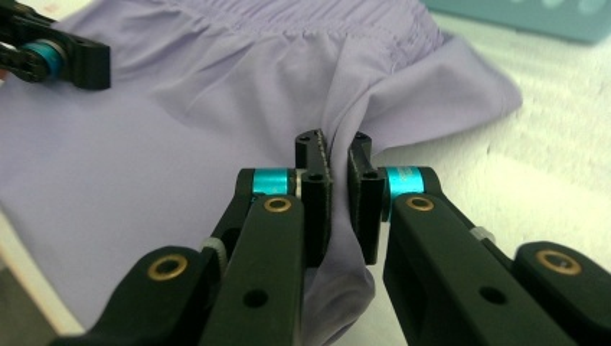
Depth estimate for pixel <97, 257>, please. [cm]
12.4 centimetres.

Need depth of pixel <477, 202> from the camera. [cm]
12.9 centimetres.

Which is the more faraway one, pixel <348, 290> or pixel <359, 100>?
Pixel <359, 100>.

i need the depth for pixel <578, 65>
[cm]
15.1 centimetres.

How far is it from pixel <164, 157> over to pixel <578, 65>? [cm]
20.6 centimetres.

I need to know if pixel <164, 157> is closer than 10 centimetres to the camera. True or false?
False.

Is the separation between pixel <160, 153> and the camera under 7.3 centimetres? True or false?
False.

